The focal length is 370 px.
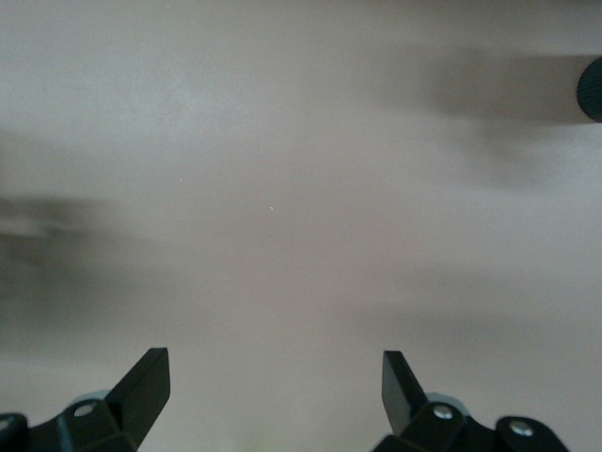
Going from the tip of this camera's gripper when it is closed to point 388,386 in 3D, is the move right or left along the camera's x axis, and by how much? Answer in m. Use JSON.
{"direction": "right", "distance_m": 0.044}

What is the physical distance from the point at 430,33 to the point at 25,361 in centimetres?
86.3

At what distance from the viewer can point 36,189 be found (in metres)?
0.591

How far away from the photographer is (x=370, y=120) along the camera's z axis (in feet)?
1.809

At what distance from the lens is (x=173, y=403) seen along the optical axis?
2.100 ft

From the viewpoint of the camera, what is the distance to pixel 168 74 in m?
0.554

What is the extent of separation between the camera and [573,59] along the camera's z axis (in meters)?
0.525

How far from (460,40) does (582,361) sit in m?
0.548

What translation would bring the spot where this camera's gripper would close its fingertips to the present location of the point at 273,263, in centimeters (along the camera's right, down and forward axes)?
(-3.8, -0.2, 42.8)

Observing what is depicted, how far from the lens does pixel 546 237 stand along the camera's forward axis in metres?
0.566

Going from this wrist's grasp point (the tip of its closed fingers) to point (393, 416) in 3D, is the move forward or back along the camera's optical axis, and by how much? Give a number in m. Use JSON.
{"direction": "back", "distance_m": 0.037}

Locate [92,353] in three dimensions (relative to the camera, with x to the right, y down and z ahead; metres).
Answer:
(-0.369, 0.221, 0.632)

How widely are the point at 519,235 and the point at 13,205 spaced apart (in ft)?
2.696

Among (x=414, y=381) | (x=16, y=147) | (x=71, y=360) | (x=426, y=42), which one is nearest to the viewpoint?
(x=414, y=381)

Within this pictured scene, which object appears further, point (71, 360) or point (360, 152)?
point (71, 360)

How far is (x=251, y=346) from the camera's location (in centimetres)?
61.6

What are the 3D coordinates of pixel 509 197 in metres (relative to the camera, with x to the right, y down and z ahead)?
(0.319, -0.047, 0.560)

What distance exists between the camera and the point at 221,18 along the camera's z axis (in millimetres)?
539

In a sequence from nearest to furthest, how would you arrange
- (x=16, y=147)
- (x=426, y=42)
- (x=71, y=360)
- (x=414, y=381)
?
(x=414, y=381) < (x=426, y=42) < (x=16, y=147) < (x=71, y=360)

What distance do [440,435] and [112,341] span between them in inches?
26.06

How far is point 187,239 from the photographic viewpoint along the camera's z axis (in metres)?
0.593

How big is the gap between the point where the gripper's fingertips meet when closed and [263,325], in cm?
46.1

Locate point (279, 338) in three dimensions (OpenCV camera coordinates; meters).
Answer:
(-0.040, 0.187, 0.612)

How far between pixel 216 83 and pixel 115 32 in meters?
0.172

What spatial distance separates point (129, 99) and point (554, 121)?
2.128 feet

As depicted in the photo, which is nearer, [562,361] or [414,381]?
[414,381]

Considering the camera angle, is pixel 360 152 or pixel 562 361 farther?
pixel 562 361
